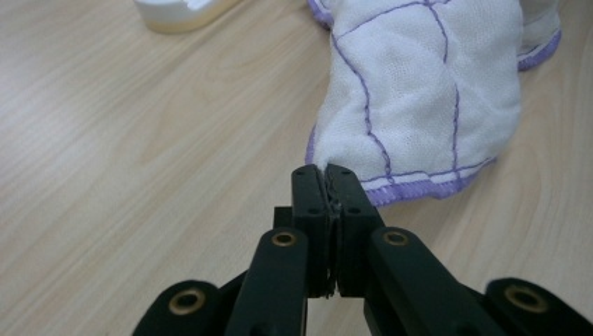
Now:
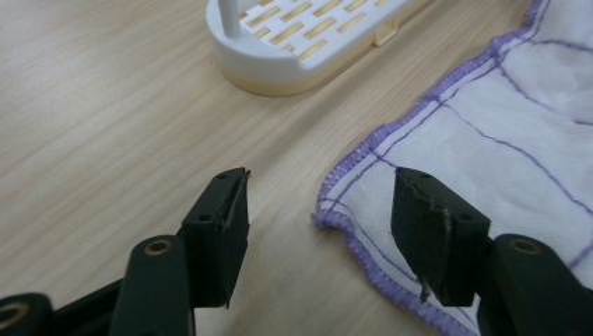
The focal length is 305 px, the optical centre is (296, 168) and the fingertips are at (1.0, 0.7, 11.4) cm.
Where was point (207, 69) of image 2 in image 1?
[138, 27]
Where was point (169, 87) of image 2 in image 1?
[114, 39]
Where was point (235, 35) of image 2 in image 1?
out of view
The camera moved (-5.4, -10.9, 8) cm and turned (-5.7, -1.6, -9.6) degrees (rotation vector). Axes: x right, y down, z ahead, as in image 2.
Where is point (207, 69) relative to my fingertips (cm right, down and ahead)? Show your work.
In image 1: (138, 27)
Lens distortion: small
Corrected for the turn = (138, 27) rotated by (5.7, 1.6, 9.6) degrees = (169, -35)
Disparity in y = -35 − 69 = -104 px
Pixels from centre = -35 − 168 = -203 px
Depth = (focal length × move down − pixels from centre × move ahead) / disparity = (305 × (-10.9) − (-203) × 8) / (-104) = (-3324.5 − (-1624)) / (-104) = -1700.5 / (-104) = 16.4 cm
Right of the camera = (x − centre x) × depth / focal length = (207 − 296) × 16.4 / 305 = -4.8 cm
Down from the camera = (y − centre y) × depth / focal length = (69 − 168) × 16.4 / 305 = -5.3 cm
Offset = (right, down, depth) − fingertips = (-4.8, -5.3, 16.4) − (1.0, 0.7, 11.4) = (-5.8, -6.0, 5.0) cm
Would closing now pinch that exact spot? no
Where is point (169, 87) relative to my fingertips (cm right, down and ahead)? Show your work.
In image 1: (114, 39)
Lens distortion: small
Corrected for the turn = (114, 39) rotated by (5.7, 1.6, 9.6) degrees = (143, -26)
Disparity in y = -26 − 87 = -113 px
Pixels from centre = -26 − 168 = -194 px
Depth = (focal length × move down − pixels from centre × move ahead) / disparity = (305 × (-10.9) − (-194) × 8) / (-113) = (-3324.5 − (-1552)) / (-113) = -1772.5 / (-113) = 15.7 cm
Right of the camera = (x − centre x) × depth / focal length = (169 − 296) × 15.7 / 305 = -6.5 cm
Down from the camera = (y − centre y) × depth / focal length = (87 − 168) × 15.7 / 305 = -4.2 cm
Offset = (right, down, depth) − fingertips = (-6.5, -4.2, 15.7) − (1.0, 0.7, 11.4) = (-7.5, -4.9, 4.3) cm
Would closing now pinch that exact spot? no
